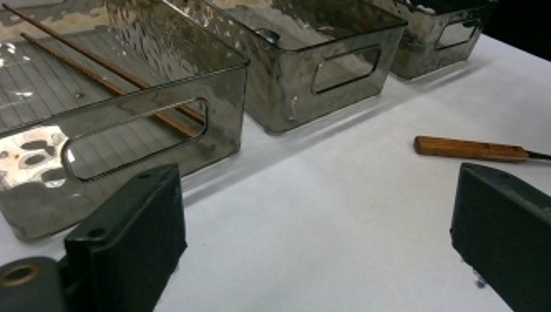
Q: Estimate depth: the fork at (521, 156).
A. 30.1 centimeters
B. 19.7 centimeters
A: A.
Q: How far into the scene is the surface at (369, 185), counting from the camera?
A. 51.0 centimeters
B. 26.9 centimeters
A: B.
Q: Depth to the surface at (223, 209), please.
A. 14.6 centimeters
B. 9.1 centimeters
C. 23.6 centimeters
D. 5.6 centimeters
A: C.
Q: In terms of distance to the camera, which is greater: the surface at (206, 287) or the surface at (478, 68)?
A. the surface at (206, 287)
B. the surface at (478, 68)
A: B.
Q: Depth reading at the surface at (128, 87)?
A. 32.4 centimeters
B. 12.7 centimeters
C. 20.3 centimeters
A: A.
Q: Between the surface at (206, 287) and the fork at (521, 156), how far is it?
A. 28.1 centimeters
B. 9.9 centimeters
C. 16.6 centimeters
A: A.
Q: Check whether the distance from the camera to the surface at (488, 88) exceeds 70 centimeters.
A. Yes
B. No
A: B.
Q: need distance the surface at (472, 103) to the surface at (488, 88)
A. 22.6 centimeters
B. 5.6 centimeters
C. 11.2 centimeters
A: B.
